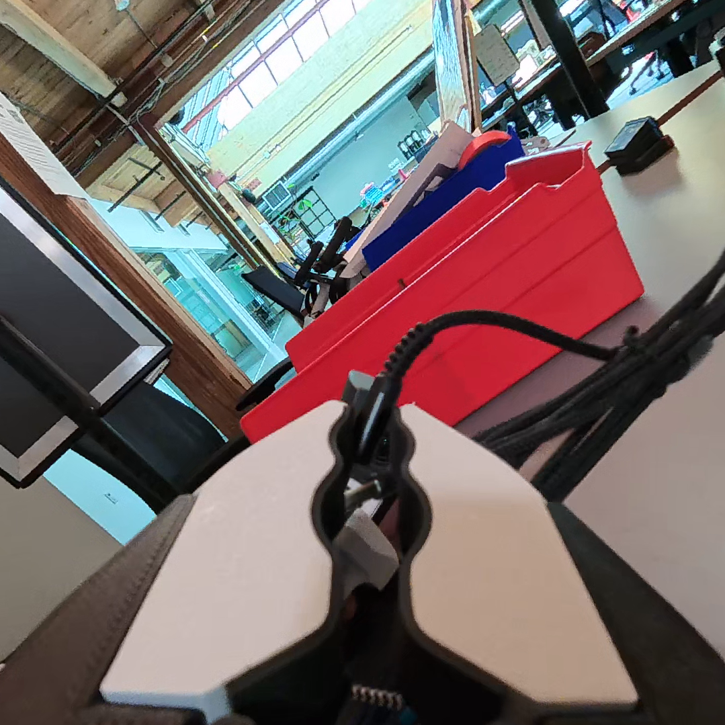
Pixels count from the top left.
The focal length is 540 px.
Is the spot at pixel (683,50) at a shallower depth than the spot at pixel (621,605)?
A: No
B: Yes
-> A: No
Of the spot at pixel (194,585) and the spot at pixel (86,33), is the latter farther from the camera?
A: No
B: Yes
-> B: Yes
Guess how far the spot at pixel (283,675) is from the lens.
A: 62 millimeters
B: 197 millimeters
C: 111 millimeters
-> A: 62 millimeters
Could you estimate how far the spot at pixel (197,557) is from the camera?
A: 131 millimeters
B: 80 millimeters
C: 49 millimeters
D: 214 millimeters
-> B: 80 millimeters
In the actual world, the spot at pixel (621,605) is how far from the spot at pixel (86,33)?
A: 6293 millimeters
B: 12443 millimeters
-> A: 6293 millimeters
Give me the range from the camera to the spot at pixel (258,495).
A: 94 millimeters
B: 36 millimeters
C: 58 millimeters
-> A: 94 millimeters
